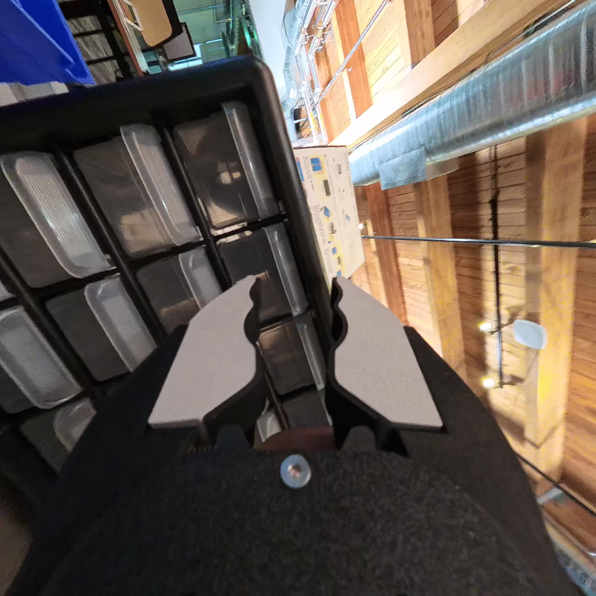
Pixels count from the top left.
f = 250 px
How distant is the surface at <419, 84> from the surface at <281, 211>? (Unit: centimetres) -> 303.9 centimetres.
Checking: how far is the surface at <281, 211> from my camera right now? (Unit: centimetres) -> 14.3 centimetres.
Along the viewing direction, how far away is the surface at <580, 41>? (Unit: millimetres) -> 1138 millimetres.
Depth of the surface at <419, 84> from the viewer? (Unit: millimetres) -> 2259 millimetres.
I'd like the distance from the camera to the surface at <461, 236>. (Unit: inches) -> 123.6 inches.
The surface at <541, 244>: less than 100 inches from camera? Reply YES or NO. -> YES.
